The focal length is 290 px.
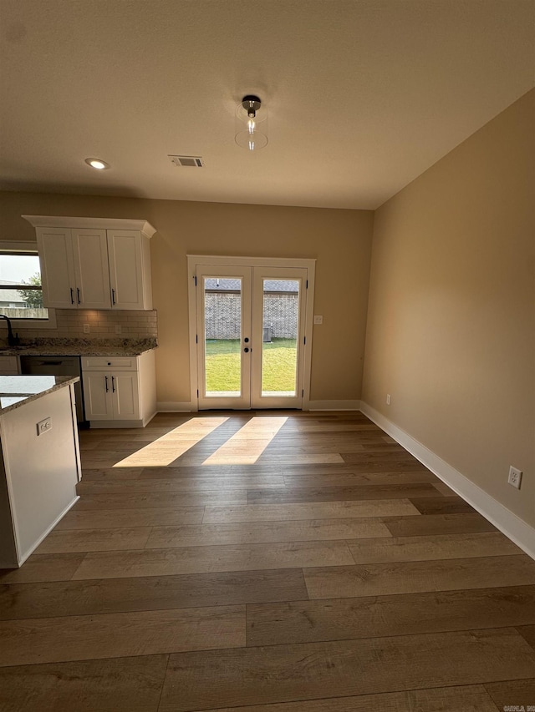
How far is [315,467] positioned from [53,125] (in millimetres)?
3512

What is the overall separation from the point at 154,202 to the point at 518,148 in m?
3.61

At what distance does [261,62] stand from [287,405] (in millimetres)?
3536

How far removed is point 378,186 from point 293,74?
6.01 feet

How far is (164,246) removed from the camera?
3.74m

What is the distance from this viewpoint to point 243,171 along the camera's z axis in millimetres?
2887

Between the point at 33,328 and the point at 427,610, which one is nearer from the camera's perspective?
the point at 427,610

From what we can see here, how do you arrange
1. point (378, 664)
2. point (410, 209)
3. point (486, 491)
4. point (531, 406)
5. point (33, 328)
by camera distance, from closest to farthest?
1. point (378, 664)
2. point (531, 406)
3. point (486, 491)
4. point (410, 209)
5. point (33, 328)

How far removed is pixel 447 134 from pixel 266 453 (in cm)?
313

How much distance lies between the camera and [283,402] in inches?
166

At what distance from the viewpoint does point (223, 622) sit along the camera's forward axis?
134cm

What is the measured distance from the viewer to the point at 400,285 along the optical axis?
3.26 meters

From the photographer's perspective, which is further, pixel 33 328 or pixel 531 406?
pixel 33 328

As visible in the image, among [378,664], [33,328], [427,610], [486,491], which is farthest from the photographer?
[33,328]

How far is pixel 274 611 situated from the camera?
138 centimetres

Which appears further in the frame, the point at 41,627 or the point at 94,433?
the point at 94,433

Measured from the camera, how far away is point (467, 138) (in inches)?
88.9

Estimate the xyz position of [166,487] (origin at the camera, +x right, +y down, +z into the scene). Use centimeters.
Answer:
(-82, 106, 233)

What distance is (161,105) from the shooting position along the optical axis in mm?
1979

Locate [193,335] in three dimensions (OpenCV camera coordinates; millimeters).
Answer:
(-1012, -274, 3934)

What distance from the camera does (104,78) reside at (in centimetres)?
175

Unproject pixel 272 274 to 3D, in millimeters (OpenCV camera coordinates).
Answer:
(73, -1103, 3871)

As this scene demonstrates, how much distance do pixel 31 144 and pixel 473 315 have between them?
3915mm
